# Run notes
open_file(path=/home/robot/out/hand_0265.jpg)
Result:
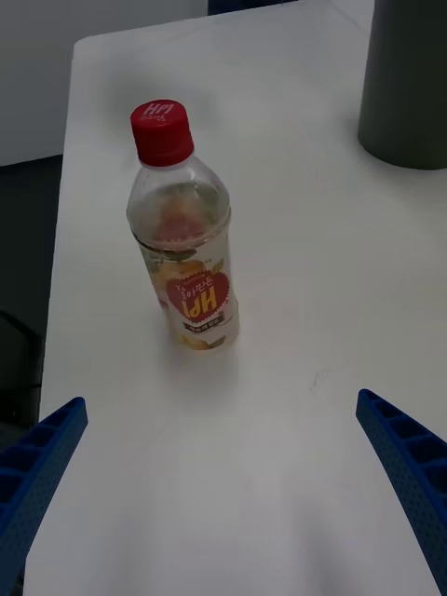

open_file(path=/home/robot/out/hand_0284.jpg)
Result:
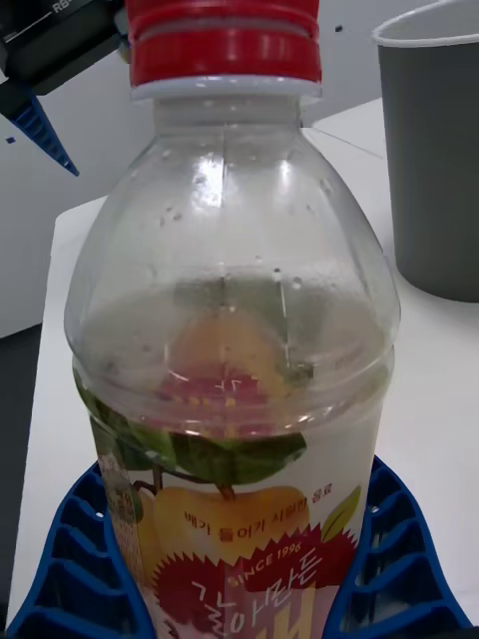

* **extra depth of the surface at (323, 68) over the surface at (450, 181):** 117 centimeters
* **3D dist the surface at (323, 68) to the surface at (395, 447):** 160 centimeters
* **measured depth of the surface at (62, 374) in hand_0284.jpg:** 43 centimeters
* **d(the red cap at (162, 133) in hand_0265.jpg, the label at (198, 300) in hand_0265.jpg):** 12 centimeters
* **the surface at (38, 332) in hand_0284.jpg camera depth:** 188 centimeters
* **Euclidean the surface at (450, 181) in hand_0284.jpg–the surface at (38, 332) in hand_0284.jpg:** 194 centimeters
